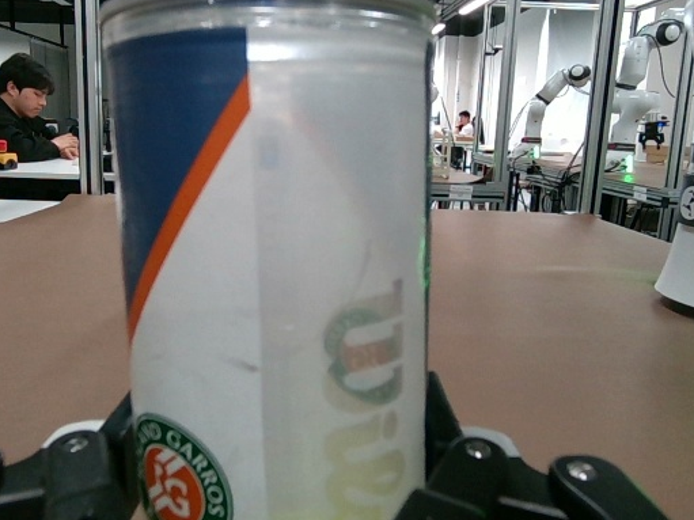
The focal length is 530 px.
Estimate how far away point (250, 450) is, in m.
0.098
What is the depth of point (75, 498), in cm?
8.7
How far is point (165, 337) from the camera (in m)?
0.099
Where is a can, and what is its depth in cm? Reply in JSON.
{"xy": [268, 93], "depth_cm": 8.6}
